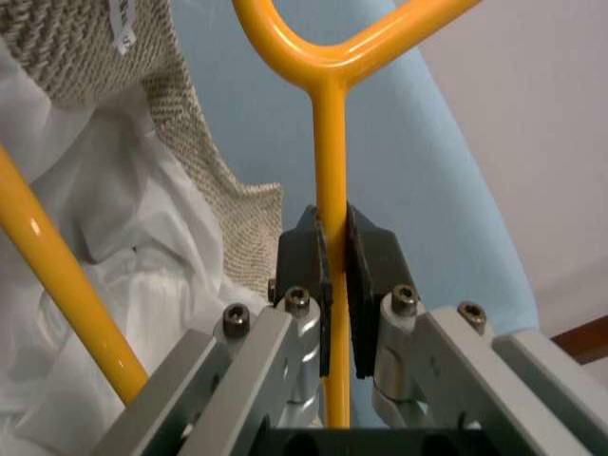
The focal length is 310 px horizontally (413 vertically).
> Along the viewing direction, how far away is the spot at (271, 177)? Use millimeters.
Its depth is about 556mm.
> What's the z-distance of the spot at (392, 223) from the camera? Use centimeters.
54.7cm, roughly.
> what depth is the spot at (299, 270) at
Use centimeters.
Somewhere near 9.9cm.
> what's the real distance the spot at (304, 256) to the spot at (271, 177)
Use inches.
It comes to 18.2in.
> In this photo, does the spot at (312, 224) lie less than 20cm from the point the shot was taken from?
yes
